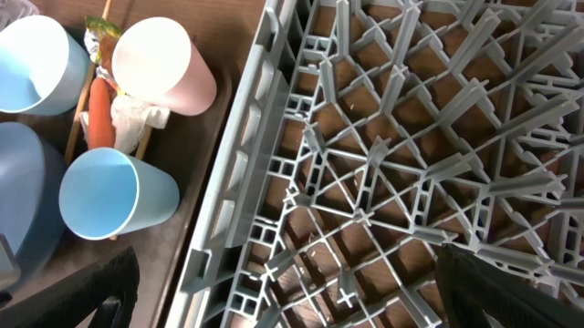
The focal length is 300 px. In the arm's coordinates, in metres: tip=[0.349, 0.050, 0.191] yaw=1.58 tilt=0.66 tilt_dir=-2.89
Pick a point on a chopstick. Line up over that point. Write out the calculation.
Chopstick: pixel (78, 119)
Going straight down, the gripper lands at: (325, 241)
Offset right in the picture ≈ -0.288 m
Offset up in the picture ≈ 0.134 m
Picture right, in the arm's axes = (cos(yaw), sin(yaw)) = (cos(1.58), sin(1.58)) = (-0.009, 1.000)
Picture up, in the arm's axes = (-sin(yaw), cos(yaw)) = (-1.000, -0.009)
Move = offset right × picture right + offset up × picture up = -0.288 × (-0.009, 1.000) + 0.134 × (-1.000, -0.009) = (-0.131, -0.289) m
Target = tip + move = (0.349, 0.050) + (-0.131, -0.289) = (0.218, -0.239) m
Length of the move = √((-0.131)² + (-0.289)²) = 0.317 m
Already lined up (within 0.02 m)? 0.317 ≥ 0.02, so no
